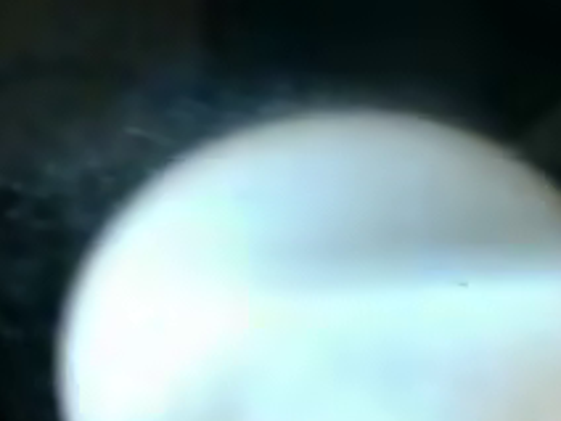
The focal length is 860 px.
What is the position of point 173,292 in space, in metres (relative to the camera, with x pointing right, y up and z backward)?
(-0.009, -0.008, -0.081)

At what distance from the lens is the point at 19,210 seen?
8.2cm

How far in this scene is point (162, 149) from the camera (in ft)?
0.259

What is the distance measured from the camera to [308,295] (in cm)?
7.9

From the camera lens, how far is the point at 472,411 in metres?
0.081

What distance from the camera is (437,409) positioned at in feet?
0.265

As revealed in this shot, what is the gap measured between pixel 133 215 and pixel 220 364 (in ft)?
0.052

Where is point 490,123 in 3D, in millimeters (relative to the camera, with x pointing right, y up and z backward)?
(19, 8, -76)

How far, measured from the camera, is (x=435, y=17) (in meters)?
0.074

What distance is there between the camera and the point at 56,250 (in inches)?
3.24

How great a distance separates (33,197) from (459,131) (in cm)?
3.8

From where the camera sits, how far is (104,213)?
0.265ft

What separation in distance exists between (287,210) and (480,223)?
17mm

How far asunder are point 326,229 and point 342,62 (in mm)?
15

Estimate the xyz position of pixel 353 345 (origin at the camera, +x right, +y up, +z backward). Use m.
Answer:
(0.007, -0.013, -0.080)

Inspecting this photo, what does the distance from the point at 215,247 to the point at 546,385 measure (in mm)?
34

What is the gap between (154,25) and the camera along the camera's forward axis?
77mm
